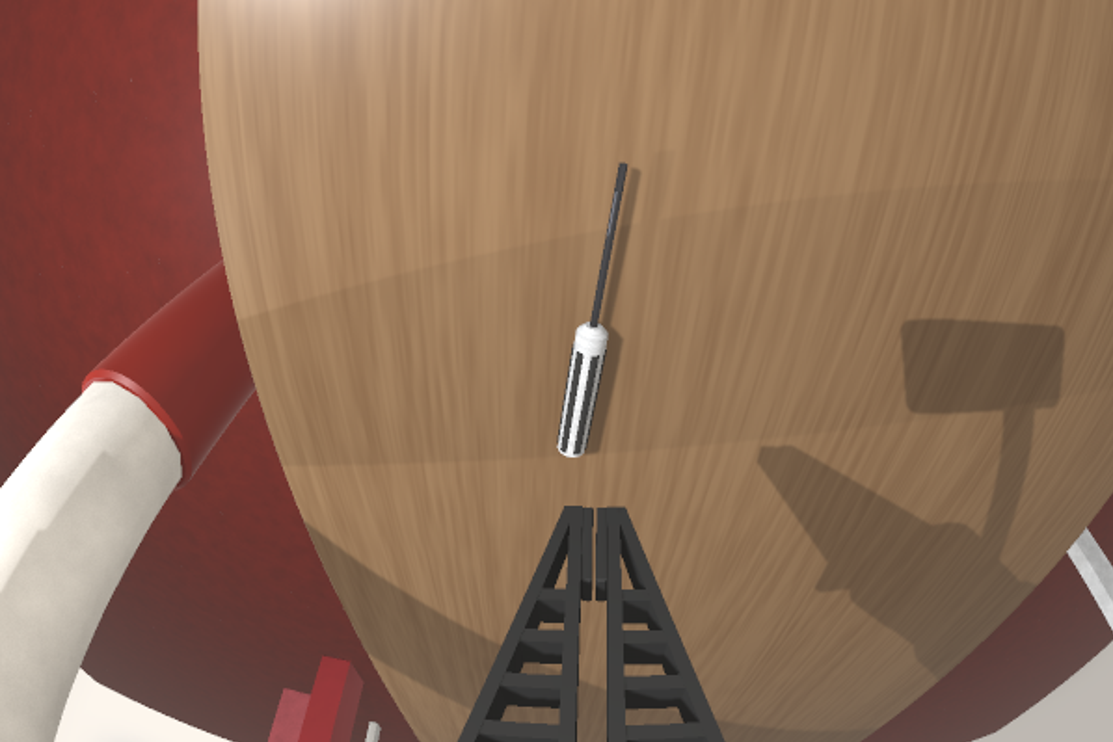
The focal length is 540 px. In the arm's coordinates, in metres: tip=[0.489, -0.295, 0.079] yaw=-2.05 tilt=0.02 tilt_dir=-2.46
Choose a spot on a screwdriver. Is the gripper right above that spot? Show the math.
Screwdriver: pixel (589, 352)
Where the gripper would land: (592, 320)
Offset right in the picture ≈ -0.001 m
Offset up in the picture ≈ -0.011 m
Picture right, in the arm's axes = (cos(yaw), sin(yaw)) = (cos(-2.05), sin(-2.05)) = (-0.461, -0.887)
Picture up, in the arm's axes = (-sin(yaw), cos(yaw)) = (0.887, -0.461)
Move = offset right × picture right + offset up × picture up = -0.001 × (-0.461, -0.887) + (-0.011) × (0.887, -0.461) = (-0.009, 0.006) m
Target = tip + move = (0.489, -0.295) + (-0.009, 0.006) = (0.480, -0.289) m
Distance to move = √((-0.009)² + 0.006²) = 0.011 m
Lined up (within 0.02 m)? 0.011 < 0.02, so yes
